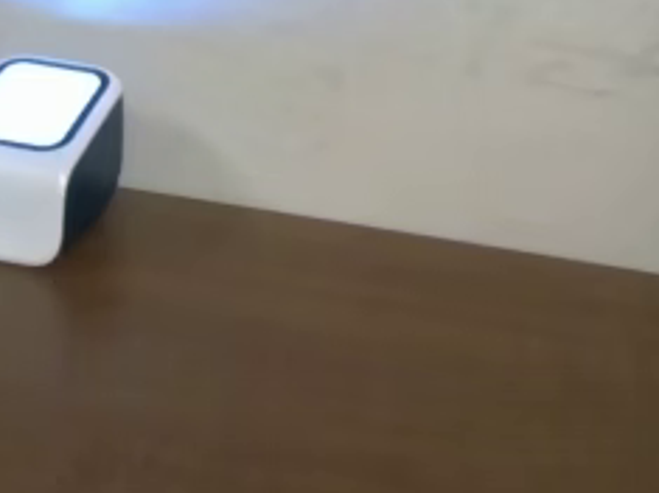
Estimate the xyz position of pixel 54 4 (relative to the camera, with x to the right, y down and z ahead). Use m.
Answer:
(-0.183, -0.160, 0.614)

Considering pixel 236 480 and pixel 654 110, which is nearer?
pixel 236 480

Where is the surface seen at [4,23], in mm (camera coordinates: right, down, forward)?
(-221, -150, 625)

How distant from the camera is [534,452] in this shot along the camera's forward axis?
0.424m

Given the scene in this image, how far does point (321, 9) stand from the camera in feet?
1.933

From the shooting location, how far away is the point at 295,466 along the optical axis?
0.392 meters

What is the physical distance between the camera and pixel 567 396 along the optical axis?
18.57 inches

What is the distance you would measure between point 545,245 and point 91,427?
0.354 metres

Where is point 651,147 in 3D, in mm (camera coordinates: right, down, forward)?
(207, -63, 592)

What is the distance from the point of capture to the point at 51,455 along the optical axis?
38.1cm

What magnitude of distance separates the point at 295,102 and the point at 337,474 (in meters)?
0.300

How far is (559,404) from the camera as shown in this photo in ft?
1.518

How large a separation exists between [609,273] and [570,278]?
3.5 centimetres

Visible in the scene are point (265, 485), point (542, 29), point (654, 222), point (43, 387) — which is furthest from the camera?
point (654, 222)

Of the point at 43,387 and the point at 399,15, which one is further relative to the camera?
the point at 399,15

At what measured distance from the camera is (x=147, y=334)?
47.8 cm

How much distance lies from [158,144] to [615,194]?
1.030 ft

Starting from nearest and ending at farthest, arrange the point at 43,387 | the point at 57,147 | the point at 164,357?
the point at 43,387 → the point at 164,357 → the point at 57,147

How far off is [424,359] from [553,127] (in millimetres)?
199

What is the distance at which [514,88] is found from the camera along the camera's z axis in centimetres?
59.0

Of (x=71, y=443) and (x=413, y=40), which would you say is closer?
(x=71, y=443)

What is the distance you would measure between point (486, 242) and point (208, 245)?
7.64 inches

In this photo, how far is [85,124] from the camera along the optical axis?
21.25 inches
